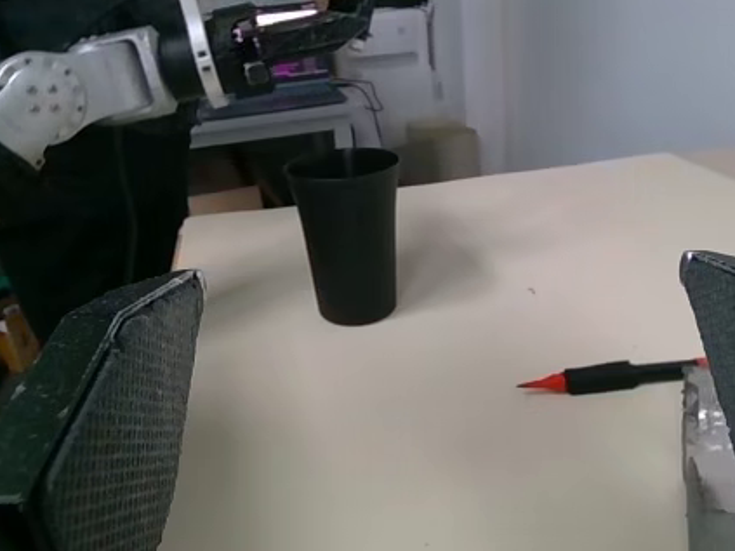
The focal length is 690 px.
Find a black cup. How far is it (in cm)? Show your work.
Position in the image: (353, 230)
Endpoints: (304, 237), (395, 237)
Span in pixels = 395 - 304 = 91 px
Actual span ~ 6.6 cm
Depth = focal length * actual span / span in pixels = 690 * 6.6 / 91 = 50.0 cm
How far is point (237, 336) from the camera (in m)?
0.507
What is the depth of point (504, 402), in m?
0.402
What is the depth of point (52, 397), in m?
0.064
